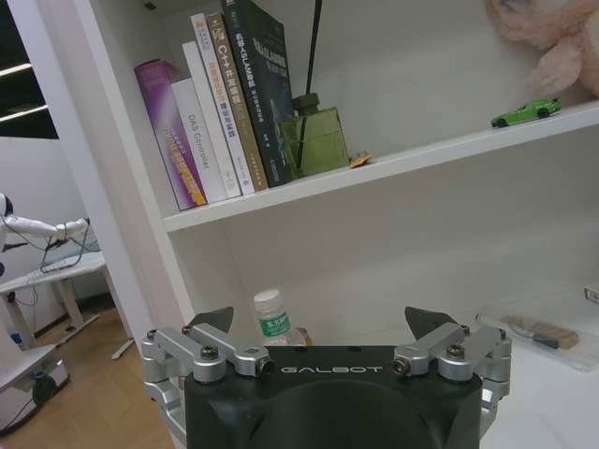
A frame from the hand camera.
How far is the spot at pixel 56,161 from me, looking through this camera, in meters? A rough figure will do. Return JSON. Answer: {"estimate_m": 4.26}
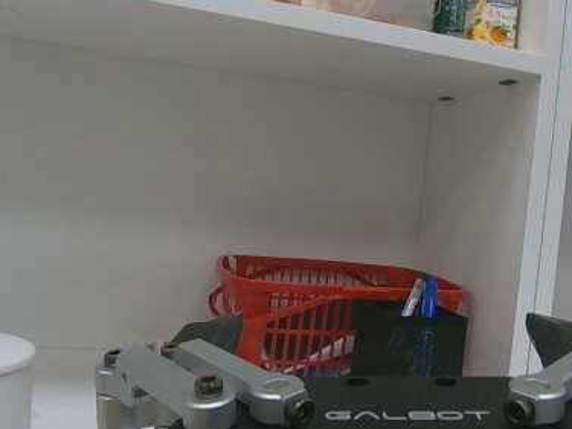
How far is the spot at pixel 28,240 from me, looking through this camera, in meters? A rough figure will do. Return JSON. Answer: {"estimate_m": 0.67}
